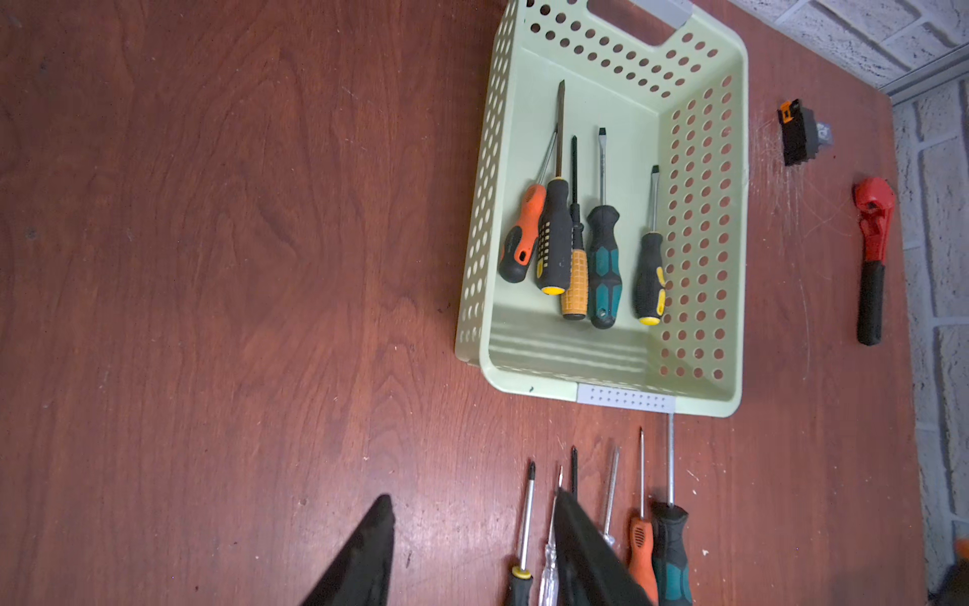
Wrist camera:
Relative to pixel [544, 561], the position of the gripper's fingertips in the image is higher.
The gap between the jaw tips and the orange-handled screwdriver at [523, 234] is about 205 mm.
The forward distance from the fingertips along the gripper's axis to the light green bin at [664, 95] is 337 mm.
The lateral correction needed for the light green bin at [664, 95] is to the right.
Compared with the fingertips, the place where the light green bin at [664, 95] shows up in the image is higher.
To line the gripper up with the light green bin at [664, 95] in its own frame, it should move 190 mm to the right and 112 mm up.
